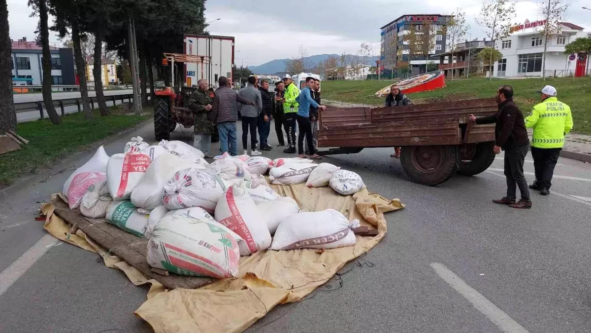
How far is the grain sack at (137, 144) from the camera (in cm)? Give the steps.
Edges: (124, 148), (149, 145)
Physical span ≈ 35.8 cm
Span in the image = √((149 − 124)² + (148 − 145)²) = 25 px
Focal length ≈ 440 px
Distance from the camera = focal length × physical span ÷ span in the image = 440 × 35.8 ÷ 25 = 630.1 cm
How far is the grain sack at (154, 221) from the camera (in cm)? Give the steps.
Edges: (165, 206), (144, 235)
Physical span ≈ 35.4 cm
Span in the image = √((165 − 144)² + (235 − 206)²) = 36 px
Distance from the camera = focal length × physical span ÷ span in the image = 440 × 35.4 ÷ 36 = 432.7 cm
